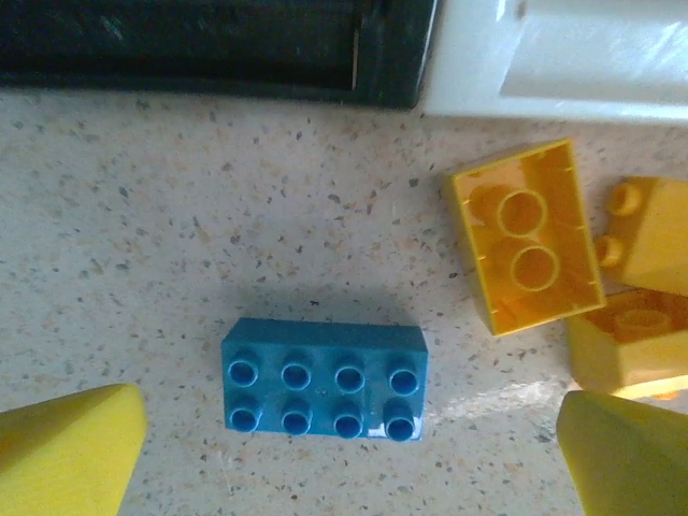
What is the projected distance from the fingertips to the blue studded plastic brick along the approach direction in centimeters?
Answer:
The along-axis distance from the fingertips to the blue studded plastic brick works out to 2.9cm.
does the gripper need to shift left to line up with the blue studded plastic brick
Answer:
Yes
